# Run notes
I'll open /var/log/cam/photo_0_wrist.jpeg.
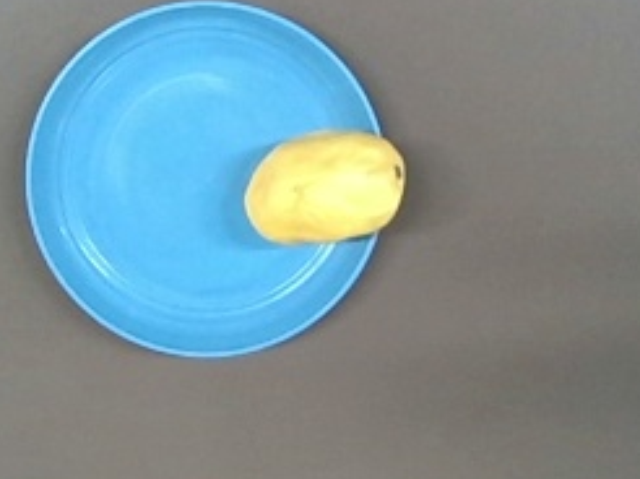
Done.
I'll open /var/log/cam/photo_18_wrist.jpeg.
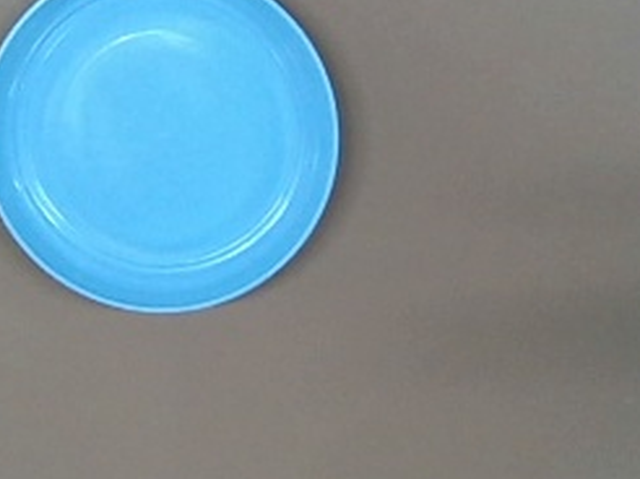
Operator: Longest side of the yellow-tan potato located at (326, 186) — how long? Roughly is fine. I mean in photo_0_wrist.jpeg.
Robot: Roughly 3 in.
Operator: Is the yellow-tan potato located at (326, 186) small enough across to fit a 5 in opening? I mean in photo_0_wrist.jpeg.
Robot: Yes.
